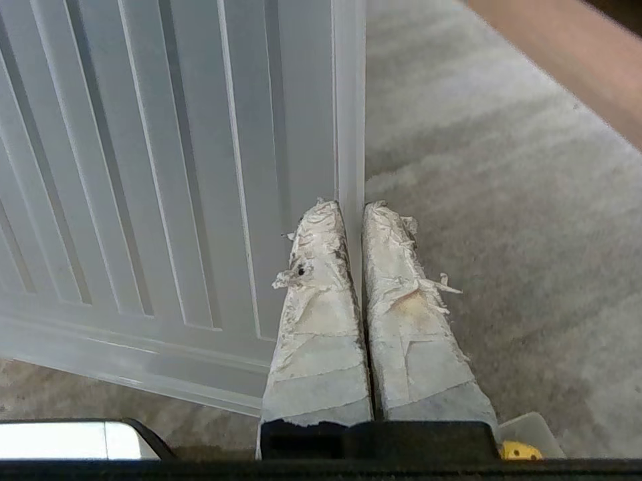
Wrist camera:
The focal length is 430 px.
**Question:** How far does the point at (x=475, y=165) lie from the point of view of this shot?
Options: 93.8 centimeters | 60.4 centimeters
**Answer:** 93.8 centimeters

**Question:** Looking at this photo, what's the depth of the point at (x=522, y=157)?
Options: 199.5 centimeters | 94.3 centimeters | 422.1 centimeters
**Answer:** 94.3 centimeters

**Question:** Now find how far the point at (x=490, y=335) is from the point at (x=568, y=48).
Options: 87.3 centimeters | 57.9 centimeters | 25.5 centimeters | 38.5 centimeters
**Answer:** 87.3 centimeters

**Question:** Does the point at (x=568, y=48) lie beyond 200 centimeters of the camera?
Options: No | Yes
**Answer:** No

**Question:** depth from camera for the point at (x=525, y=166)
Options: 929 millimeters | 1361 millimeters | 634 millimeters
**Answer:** 929 millimeters

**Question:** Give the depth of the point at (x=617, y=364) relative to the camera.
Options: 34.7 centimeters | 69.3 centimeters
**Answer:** 69.3 centimeters

